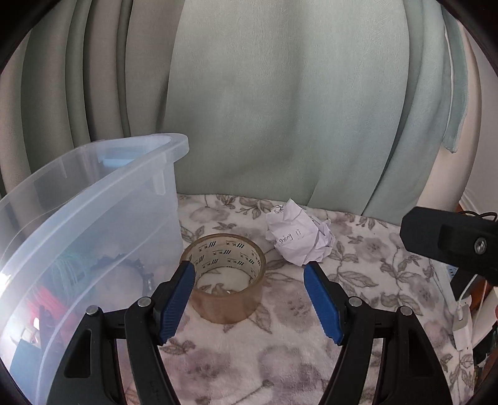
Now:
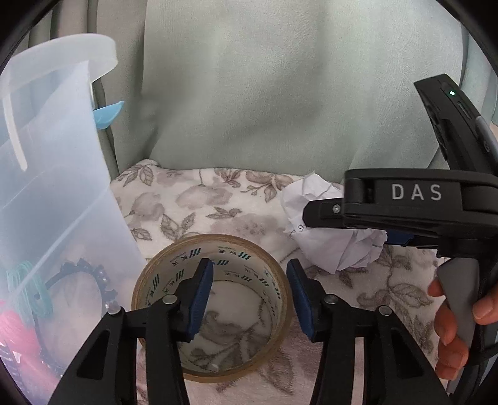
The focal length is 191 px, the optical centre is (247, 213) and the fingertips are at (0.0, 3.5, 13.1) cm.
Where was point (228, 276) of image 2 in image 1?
[229, 262]
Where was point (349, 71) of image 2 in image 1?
[314, 126]
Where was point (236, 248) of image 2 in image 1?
[236, 240]
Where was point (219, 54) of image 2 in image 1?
[224, 115]
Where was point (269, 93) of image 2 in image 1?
[257, 144]
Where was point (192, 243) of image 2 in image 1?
[211, 238]
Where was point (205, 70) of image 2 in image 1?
[213, 126]
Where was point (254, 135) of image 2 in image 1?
[245, 172]
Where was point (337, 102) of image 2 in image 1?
[305, 148]
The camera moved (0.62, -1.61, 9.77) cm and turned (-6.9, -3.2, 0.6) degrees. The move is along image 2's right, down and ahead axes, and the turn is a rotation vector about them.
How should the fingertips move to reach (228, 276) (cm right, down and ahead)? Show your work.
In image 1: (229, 262)
Lens distortion: small
Corrected for the turn = (229, 262) rotated by (6.9, 3.2, -0.6) degrees = (240, 238)
Disparity in y = 238 - 276 = -38 px
Pixels from centre = 238 - 213 = 25 px
Depth = (focal length · move down - pixels from centre · move ahead) / disparity = (191 · (-1.61) - 25 · 9.77) / (-38) = (-307.51 - 244.25) / (-38) = -551.76 / (-38) = 14.5 cm
Right of the camera = (x - centre x) · depth / focal length = (228 - 247) · 14.5 / 191 = -1.4 cm
Down from the camera = (y - centre y) · depth / focal length = (276 - 213) · 14.5 / 191 = 4.8 cm
Offset = (right, down, depth) - fingertips = (-1.4, 4.8, 14.5) - (0.0, 3.5, 13.1) = (-1.4, 1.3, 1.4) cm
Would closing now pinch that exact spot? maybe
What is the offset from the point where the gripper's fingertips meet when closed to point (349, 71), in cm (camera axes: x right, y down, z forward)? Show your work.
In image 1: (314, 126)
Lens distortion: too large to triangulate
Depth ≈ 13.3 cm
Right of the camera ≈ 10.4 cm
Down from the camera ≈ -14.6 cm
Offset = (right, down, depth) - fingertips = (10.4, -14.6, 13.3) - (0.0, 3.5, 13.1) = (10.4, -18.1, 0.2) cm
Would closing now pinch that exact spot? no
